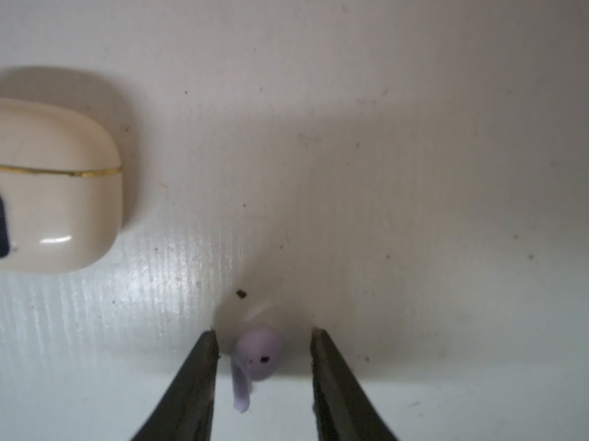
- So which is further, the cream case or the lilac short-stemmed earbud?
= lilac short-stemmed earbud
